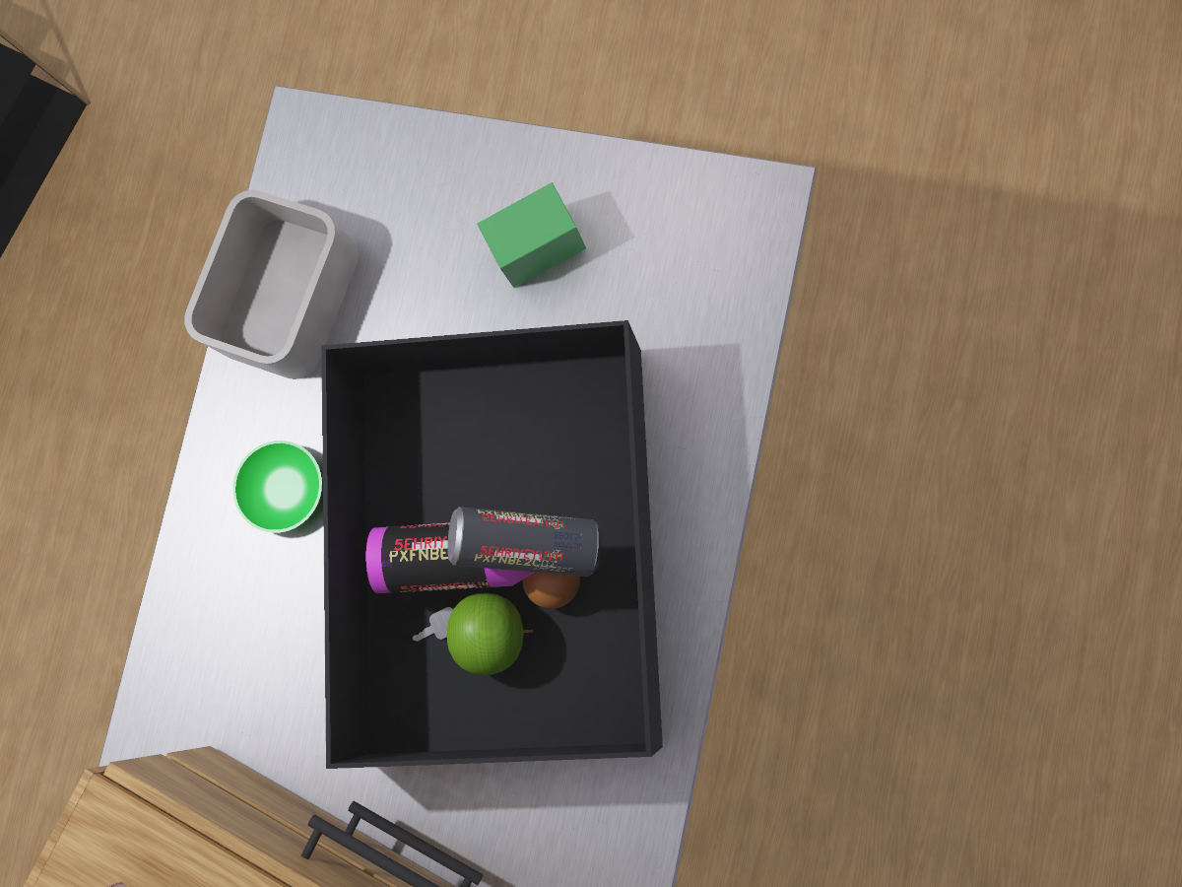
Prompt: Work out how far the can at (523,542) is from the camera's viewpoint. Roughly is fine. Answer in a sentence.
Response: It's roughly 1.1 meters from the lens.

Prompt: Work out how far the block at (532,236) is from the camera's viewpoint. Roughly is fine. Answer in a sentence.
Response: It's roughly 1.3 meters from the lens.

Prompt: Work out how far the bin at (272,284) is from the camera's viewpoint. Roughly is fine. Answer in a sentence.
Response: It's roughly 1.4 meters from the lens.

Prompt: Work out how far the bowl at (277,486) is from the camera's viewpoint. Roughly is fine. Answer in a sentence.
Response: It's roughly 1.3 meters from the lens.

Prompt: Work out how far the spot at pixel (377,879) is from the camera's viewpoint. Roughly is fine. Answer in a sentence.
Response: It's roughly 1.2 meters from the lens.

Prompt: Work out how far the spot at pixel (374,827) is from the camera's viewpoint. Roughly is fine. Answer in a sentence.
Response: It's roughly 1.3 meters from the lens.

